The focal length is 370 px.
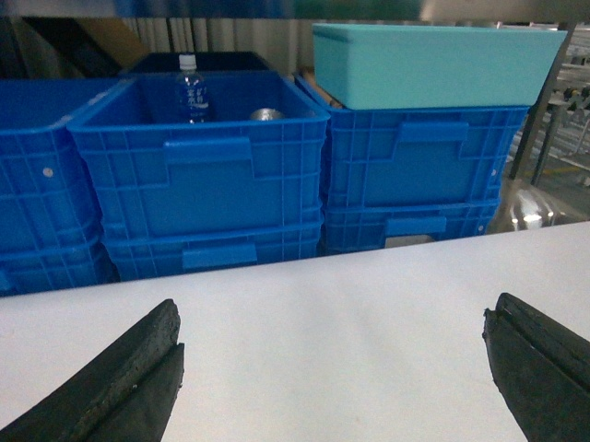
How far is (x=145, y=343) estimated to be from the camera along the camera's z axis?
83 millimetres

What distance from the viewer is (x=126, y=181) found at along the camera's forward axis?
46.3cm

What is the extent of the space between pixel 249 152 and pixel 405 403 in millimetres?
327

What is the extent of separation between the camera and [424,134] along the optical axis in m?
0.54

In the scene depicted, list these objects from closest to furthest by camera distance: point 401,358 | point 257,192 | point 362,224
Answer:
point 401,358 < point 257,192 < point 362,224

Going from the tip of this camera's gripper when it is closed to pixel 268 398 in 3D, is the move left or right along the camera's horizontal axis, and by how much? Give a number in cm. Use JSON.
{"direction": "left", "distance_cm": 4.2}

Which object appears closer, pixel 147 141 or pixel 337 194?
pixel 147 141

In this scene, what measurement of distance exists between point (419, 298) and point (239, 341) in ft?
0.78

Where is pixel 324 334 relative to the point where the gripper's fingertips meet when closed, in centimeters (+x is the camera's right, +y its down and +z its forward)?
(1.5, 10.0, 33.2)

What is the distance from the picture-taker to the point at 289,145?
480 millimetres

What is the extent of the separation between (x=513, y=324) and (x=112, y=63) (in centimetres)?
136.4

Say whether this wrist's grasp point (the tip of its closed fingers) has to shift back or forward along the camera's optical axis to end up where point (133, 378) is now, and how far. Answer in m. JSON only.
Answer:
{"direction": "back", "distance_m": 0.020}

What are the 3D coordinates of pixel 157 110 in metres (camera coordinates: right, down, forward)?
(-0.310, -0.252, 0.790)

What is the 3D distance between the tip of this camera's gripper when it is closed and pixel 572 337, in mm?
54

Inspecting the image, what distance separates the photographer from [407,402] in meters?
0.36

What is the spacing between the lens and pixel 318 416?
344mm

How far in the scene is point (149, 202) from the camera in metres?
0.48

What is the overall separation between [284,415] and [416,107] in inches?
16.76

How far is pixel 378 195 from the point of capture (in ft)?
1.94

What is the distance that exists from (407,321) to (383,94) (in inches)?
11.84

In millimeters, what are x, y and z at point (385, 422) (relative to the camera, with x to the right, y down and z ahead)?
(75, 177, 340)

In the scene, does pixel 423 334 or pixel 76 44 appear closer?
pixel 423 334

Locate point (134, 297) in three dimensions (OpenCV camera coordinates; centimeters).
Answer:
(-21.9, 8.9, 48.1)

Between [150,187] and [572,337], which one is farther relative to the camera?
[150,187]

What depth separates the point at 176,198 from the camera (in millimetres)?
486

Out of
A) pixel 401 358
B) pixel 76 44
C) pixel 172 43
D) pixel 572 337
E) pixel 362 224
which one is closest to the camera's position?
pixel 572 337

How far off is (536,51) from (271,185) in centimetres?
40.7
